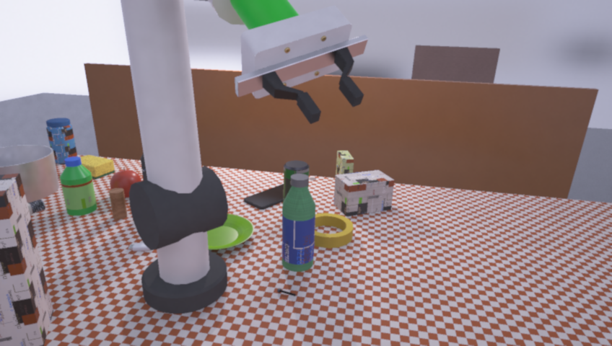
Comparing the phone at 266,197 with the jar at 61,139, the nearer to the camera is the phone.
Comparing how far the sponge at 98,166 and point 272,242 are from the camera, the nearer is point 272,242.
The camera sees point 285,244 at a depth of 684 mm.
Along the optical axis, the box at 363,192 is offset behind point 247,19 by 538 mm.
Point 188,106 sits 530 mm from the camera.
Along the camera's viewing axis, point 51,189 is 960 mm out.
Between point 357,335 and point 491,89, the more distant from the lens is point 491,89.
